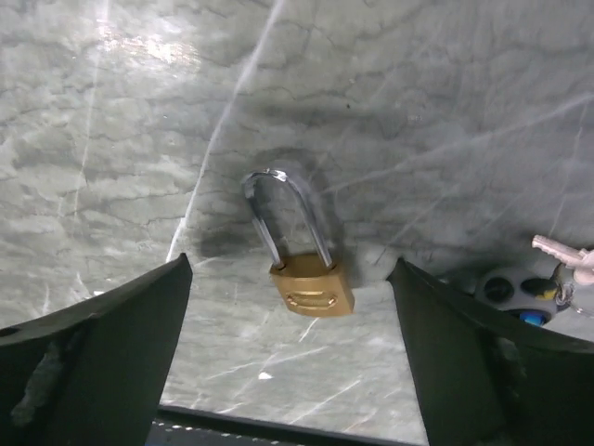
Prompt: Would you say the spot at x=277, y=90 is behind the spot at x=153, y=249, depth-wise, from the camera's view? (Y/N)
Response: N

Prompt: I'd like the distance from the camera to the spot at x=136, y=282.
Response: Depth: 112 millimeters.

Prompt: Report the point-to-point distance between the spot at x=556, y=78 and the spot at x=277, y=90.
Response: ~76 millimeters

